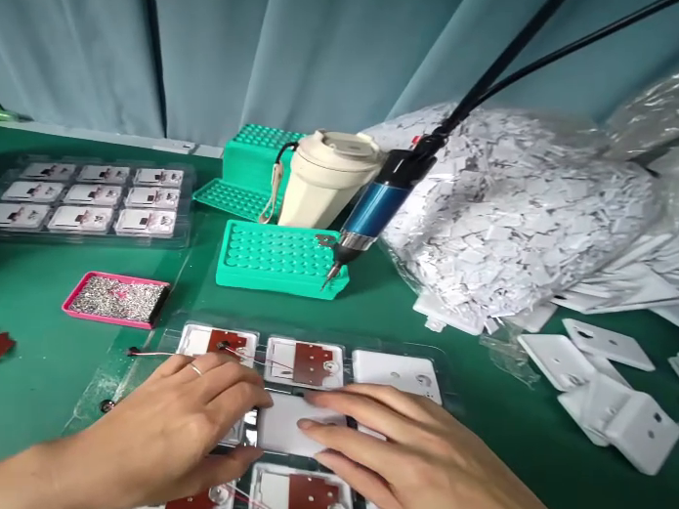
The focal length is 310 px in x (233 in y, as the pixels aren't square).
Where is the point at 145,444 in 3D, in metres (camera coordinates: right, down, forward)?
(-0.098, 0.137, 0.131)

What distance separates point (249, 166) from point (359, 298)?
292mm

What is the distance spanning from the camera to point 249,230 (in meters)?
0.347

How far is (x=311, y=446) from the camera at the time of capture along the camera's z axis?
0.737ft

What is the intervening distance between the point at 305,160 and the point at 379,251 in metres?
0.181

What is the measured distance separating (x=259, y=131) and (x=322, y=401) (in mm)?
461

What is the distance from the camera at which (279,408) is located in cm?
23.7

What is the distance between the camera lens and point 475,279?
1.310 feet

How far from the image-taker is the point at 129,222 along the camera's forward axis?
322mm

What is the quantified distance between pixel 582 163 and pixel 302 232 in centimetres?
28.7

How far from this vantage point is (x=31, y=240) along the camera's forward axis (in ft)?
0.841

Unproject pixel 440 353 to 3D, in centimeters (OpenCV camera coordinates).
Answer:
(8.8, 12.6, 34.4)

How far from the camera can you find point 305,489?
204 millimetres

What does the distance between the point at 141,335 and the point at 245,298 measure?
120mm

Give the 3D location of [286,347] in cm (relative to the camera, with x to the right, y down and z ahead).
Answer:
(-4.7, 11.6, 28.6)

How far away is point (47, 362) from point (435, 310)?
403 millimetres

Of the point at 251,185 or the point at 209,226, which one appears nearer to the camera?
the point at 209,226

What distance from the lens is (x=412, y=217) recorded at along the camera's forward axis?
16.02 inches

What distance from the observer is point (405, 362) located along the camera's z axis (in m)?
0.317
